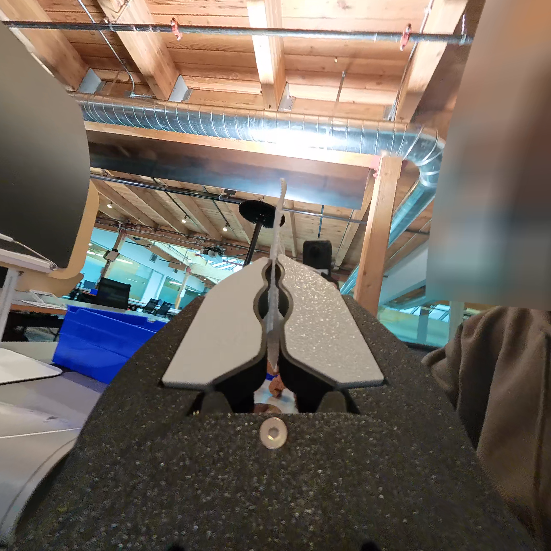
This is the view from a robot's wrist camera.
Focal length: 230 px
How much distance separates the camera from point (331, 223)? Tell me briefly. Looks like 15.9 feet.
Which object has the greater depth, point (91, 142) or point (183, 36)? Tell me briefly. Point (91, 142) sits farther back.
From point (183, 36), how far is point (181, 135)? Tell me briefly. ~2.8 feet
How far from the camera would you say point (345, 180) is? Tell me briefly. About 8.0 feet.
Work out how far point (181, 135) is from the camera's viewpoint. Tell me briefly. It's 8.9 feet away.
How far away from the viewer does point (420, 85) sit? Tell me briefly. The depth is 5.8 feet.
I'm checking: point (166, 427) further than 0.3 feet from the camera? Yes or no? No
